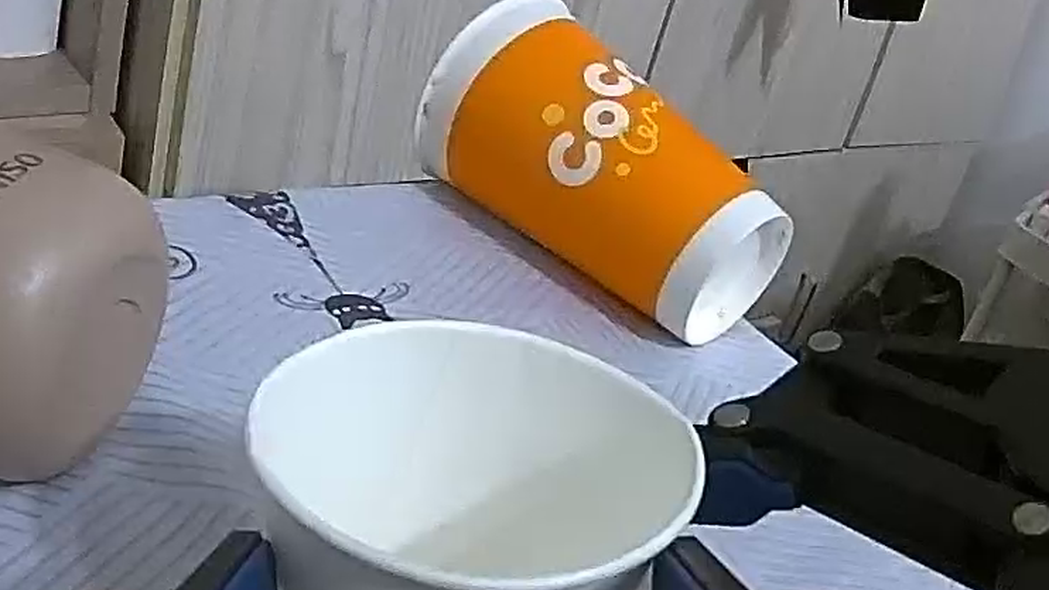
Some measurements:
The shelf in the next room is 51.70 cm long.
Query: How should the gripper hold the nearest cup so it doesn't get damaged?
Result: Gently by its sides, without squeezing hard.
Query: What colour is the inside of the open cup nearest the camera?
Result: White
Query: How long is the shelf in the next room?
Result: The shelf in the next room is 51.70 cm long.
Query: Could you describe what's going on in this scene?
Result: A paper cup sits upright and open between the gripper's jaws, while another printed cup lies on its side behind it. They are on a pale surface with wavy lines and dark drawings, with a rounded beige object at the left. Wood-look panels stand in the background and a black mechanical arm is at the right.
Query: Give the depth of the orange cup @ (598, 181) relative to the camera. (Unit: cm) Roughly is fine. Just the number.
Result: 36
